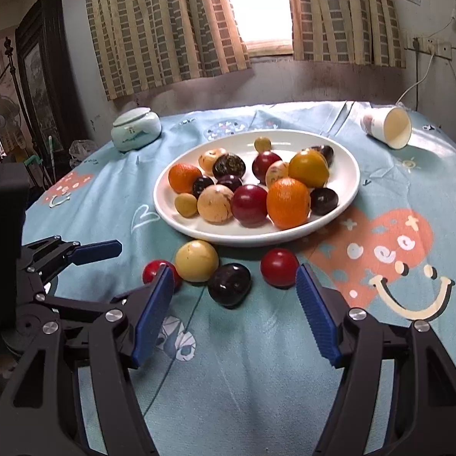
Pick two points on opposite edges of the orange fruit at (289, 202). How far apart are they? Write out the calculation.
Physical size ≈ 4.1 cm
Edges: (266, 205), (310, 200)
Size in pixels = √((310 − 266)² + (205 − 200)²) = 44 px
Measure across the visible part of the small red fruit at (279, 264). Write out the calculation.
Physical size ≈ 3.1 cm
Edges: (274, 286), (283, 249)
Size in pixels = √((283 − 274)² + (286 − 249)²) = 38 px
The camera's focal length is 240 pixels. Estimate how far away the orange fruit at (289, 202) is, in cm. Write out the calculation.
Distance from the camera = focal length × physical size ÷ size in pixels = 240 × 4.1 ÷ 44 = 22.4 cm
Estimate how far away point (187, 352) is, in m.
0.150
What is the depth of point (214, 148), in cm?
37.8
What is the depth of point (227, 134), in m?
0.477
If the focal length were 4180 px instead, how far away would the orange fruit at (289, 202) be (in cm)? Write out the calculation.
Distance from the camera = focal length × physical size ÷ size in pixels = 4180 × 4.1 ÷ 44 = 389.5 cm
